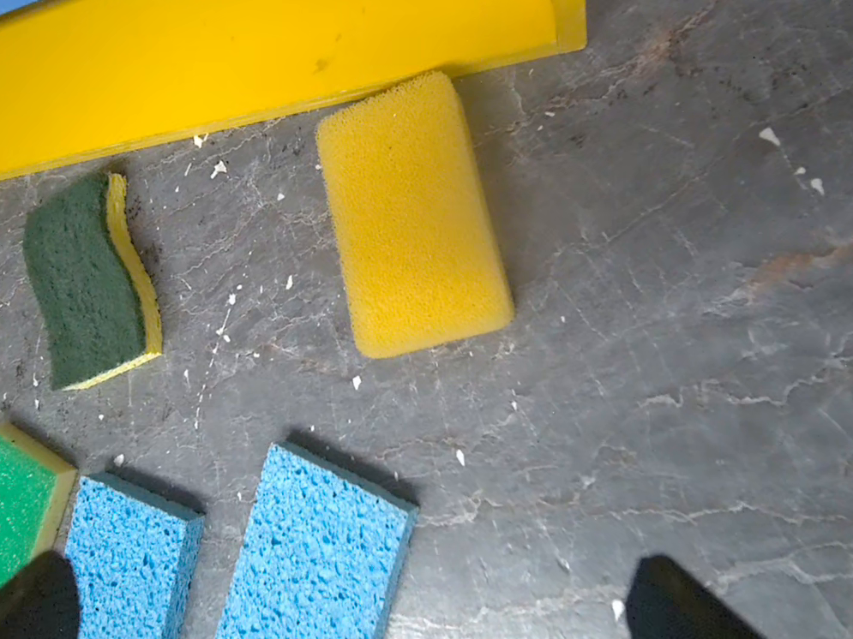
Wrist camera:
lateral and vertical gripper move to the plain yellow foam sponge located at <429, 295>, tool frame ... right by 3 cm and down by 4 cm
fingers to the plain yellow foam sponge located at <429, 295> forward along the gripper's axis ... 16 cm
